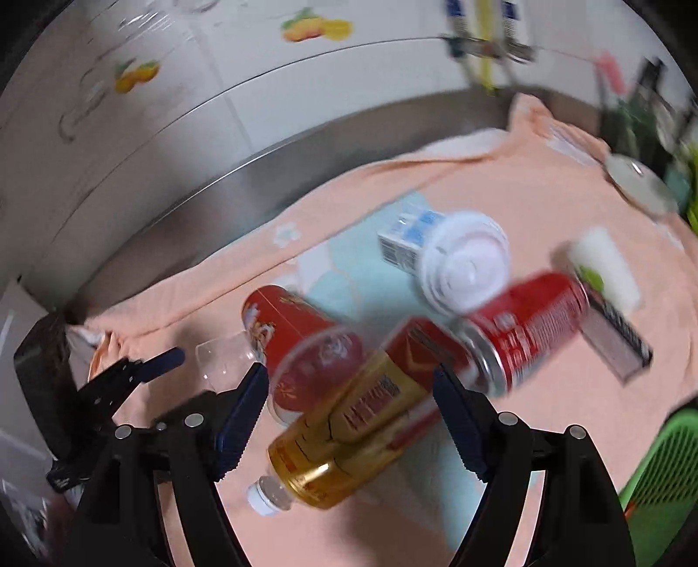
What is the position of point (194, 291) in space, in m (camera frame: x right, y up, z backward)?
(-0.212, 0.008, -0.329)

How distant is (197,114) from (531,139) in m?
0.61

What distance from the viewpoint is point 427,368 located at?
14.8 centimetres

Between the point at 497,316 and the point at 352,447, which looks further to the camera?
the point at 497,316

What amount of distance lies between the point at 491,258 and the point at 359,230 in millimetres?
183

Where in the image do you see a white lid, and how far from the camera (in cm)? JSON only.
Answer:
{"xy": [465, 262], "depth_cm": 19.1}

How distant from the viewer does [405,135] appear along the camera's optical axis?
14.34 inches

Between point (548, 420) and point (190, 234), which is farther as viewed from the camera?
point (190, 234)

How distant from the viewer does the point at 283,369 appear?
0.515 ft

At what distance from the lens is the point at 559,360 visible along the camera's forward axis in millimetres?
175

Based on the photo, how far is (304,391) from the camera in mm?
162

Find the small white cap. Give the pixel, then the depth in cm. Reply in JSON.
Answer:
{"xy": [263, 500], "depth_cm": 13.5}

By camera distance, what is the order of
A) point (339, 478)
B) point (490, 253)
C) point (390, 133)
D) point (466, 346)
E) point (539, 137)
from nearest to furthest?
point (339, 478)
point (466, 346)
point (490, 253)
point (390, 133)
point (539, 137)

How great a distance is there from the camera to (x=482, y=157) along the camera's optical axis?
354 millimetres

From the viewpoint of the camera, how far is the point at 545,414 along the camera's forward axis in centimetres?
15.6

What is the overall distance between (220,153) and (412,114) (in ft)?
0.96

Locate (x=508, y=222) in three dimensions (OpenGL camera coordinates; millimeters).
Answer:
(198, 92, -281)

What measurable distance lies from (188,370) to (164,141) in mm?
298

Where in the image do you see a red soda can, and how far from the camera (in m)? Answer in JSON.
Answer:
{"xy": [528, 327], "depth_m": 0.142}

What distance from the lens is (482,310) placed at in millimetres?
172

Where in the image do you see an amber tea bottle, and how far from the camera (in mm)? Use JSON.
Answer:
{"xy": [349, 432], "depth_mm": 138}
